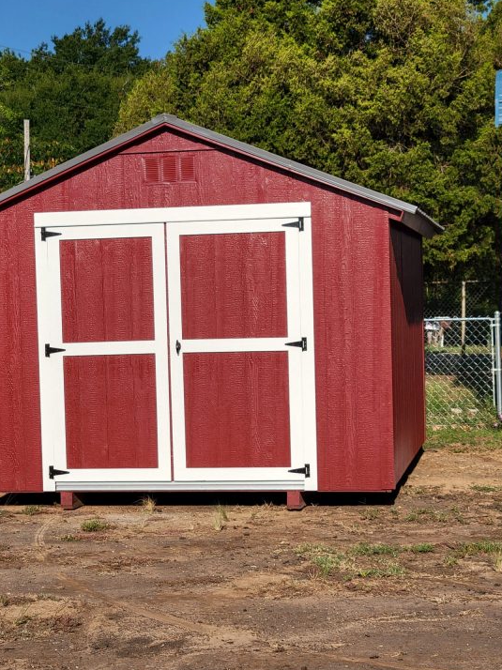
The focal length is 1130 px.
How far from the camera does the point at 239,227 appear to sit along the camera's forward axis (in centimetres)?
954

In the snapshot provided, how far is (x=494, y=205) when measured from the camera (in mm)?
23196

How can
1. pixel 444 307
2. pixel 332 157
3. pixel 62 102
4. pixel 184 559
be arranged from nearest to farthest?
pixel 184 559, pixel 332 157, pixel 444 307, pixel 62 102

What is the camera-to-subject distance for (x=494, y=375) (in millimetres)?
15187

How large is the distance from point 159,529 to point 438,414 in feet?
24.2

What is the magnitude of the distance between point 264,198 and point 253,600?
406 cm

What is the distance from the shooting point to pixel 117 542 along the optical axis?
27.2 ft

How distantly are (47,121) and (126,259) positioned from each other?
4804cm

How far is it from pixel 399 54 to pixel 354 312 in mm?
16544

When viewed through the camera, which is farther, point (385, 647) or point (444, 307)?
point (444, 307)

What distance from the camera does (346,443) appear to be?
9.41m

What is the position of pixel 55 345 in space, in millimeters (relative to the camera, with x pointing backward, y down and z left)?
(-9795, 94, 1703)

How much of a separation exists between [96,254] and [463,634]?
5218 mm

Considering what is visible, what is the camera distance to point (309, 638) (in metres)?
5.61

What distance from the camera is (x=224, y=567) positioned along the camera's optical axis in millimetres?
7343

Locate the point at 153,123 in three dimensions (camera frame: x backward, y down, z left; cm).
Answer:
(-960, -180, 83)

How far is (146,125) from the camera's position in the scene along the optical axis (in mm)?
9636

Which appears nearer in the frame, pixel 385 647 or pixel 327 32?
pixel 385 647

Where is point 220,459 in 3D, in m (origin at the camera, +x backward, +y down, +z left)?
(-9.55, 1.06, 0.25)

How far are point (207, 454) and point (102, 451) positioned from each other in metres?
0.93

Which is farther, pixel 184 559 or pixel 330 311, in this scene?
pixel 330 311

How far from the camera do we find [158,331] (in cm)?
964

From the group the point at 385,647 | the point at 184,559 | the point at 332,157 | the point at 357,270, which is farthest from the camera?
the point at 332,157
